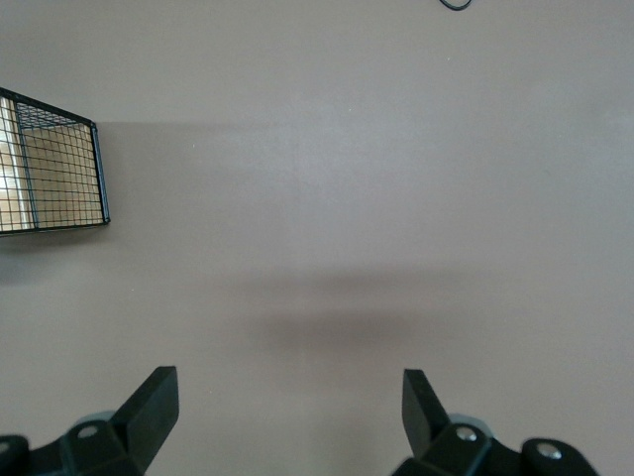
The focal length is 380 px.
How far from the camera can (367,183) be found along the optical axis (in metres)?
0.571

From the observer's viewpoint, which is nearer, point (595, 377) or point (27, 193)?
point (27, 193)

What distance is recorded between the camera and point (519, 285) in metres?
0.579

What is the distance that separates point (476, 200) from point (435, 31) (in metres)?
0.251

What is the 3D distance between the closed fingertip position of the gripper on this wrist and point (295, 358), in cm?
45.9

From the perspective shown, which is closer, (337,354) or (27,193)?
(27,193)

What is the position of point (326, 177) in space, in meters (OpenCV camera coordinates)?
(0.010, -0.093, 0.572)

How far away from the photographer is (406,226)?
575mm

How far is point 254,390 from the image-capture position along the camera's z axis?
2.008ft

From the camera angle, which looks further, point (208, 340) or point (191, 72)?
point (208, 340)

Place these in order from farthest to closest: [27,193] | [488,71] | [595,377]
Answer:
[595,377] > [488,71] > [27,193]

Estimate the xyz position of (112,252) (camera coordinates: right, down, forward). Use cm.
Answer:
(-32.4, 2.0, 59.7)

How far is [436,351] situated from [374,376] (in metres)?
0.103

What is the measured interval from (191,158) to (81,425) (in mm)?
510

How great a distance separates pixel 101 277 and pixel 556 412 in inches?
29.49

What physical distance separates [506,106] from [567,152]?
4.40 inches

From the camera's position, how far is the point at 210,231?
1.926 ft

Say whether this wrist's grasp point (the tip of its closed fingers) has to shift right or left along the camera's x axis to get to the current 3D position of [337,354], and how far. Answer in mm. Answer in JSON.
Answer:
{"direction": "right", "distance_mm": 39}

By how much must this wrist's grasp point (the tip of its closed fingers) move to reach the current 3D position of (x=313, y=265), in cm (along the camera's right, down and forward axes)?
(0.2, -2.1, 42.3)

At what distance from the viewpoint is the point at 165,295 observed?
23.65 inches

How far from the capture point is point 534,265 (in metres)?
0.575

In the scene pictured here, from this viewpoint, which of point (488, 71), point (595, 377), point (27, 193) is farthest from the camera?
point (595, 377)

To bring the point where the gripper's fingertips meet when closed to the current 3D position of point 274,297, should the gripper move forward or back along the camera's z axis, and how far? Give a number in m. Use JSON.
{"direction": "forward", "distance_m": 0.430}

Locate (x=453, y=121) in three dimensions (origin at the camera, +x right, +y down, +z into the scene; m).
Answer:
(0.195, -0.172, 0.557)

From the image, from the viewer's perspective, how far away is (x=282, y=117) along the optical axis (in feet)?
1.852

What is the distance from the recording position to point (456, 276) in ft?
1.906

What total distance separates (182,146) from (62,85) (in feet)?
0.662
